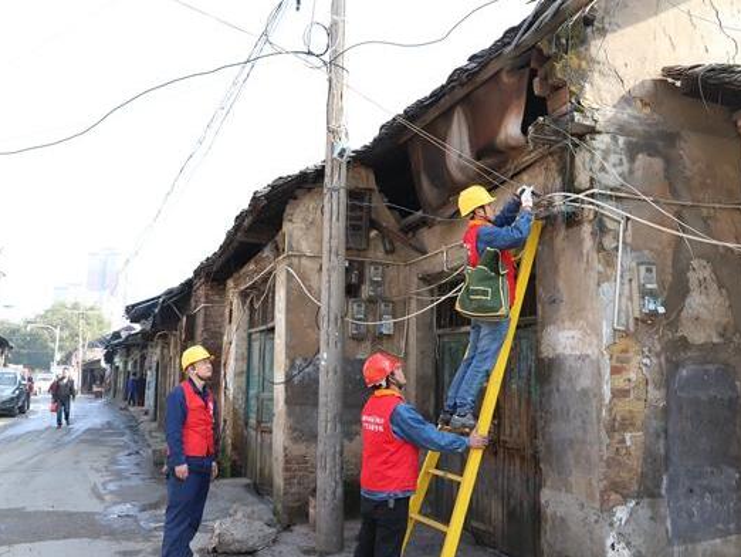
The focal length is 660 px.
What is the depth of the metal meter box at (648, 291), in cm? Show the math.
Opposite edges: (646, 260), (651, 316)
True size ~ 38.2 cm
Apparent size = sqrt((651 - 646)**2 + (316 - 260)**2) = 56 px
Distance from the camera = focal length * true size / apparent size = 660 * 38.2 / 56 = 450.2 cm
